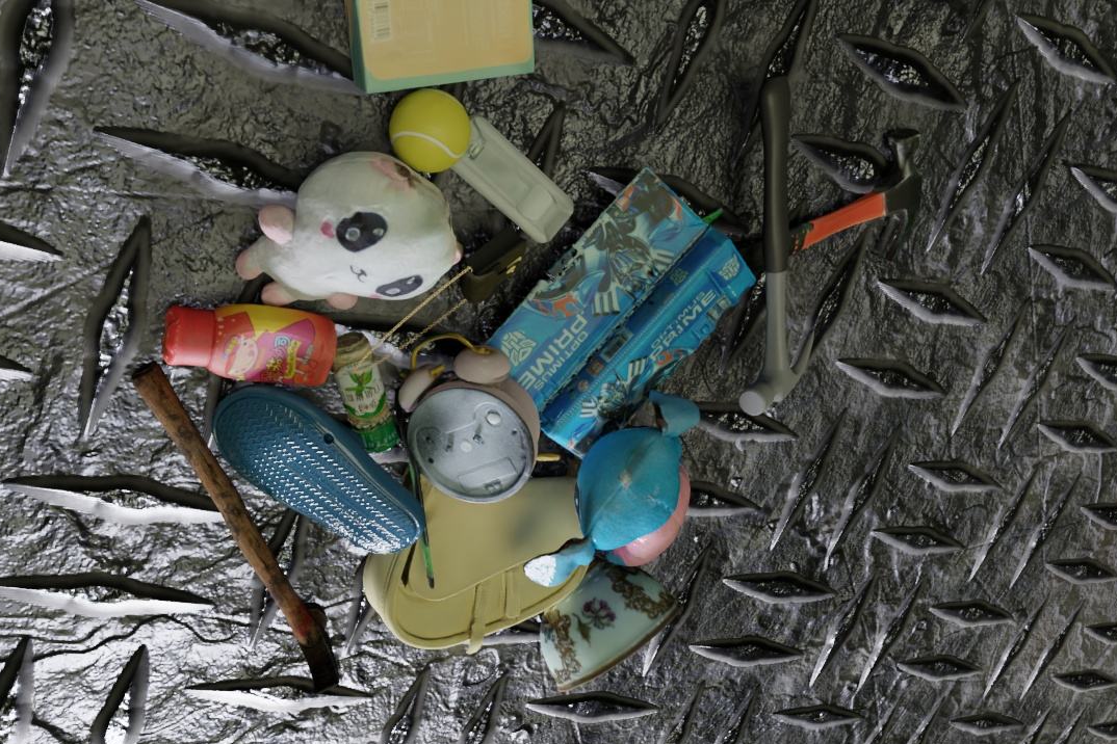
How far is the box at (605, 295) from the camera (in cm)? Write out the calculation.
Opposite edges: (724, 235), (545, 434)
Actual size ≈ 24.7 cm
Size in pixels = √((724 - 545)² + (434 - 235)²) = 268 px
Focal length ≈ 950 px
Distance = focal length · actual size / size in pixels = 950 · 24.7 / 268 = 87.6 cm
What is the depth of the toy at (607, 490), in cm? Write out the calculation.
Opposite edges: (659, 392), (554, 586)
Actual size ≈ 21.4 cm
Size in pixels = √((659 - 554)² + (586 - 392)²) = 221 px
Distance = focal length · actual size / size in pixels = 950 · 21.4 / 221 = 92.0 cm
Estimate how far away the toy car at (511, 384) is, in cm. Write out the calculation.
Opposite edges: (485, 346), (527, 414)
Actual size ≈ 7.6 cm
Size in pixels = √((527 - 485)² + (414 - 346)²) = 80 px
Distance = focal length · actual size / size in pixels = 950 · 7.6 / 80 = 90.2 cm
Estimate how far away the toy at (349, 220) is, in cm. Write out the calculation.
Opposite edges: (237, 257), (462, 257)
Actual size ≈ 18.0 cm
Size in pixels = 462 - 237 = 225 px
Distance = focal length · actual size / size in pixels = 950 · 18.0 / 225 = 76.0 cm
